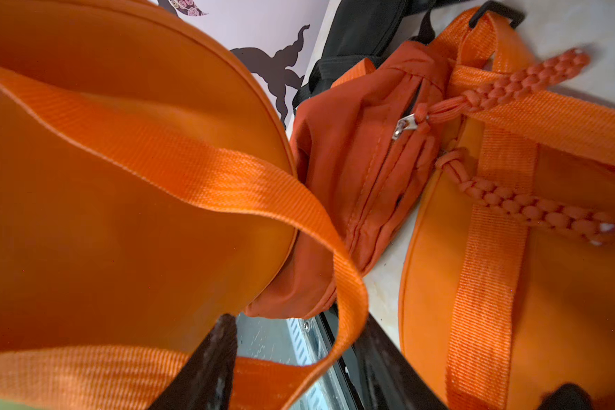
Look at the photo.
Would the black buckle seen at <516, 16> mostly fit inside a crop of the image's left half? Return JSON.
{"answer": "no"}

Because of the bright orange bag seen at <518, 304>, which side of the frame is the risky lane, left or right? Return JSON.
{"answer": "right"}

Would a sideways shift to the camera's right take the gripper away from or toward the black buckle seen at <516, 16>? Return JSON.
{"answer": "toward"}

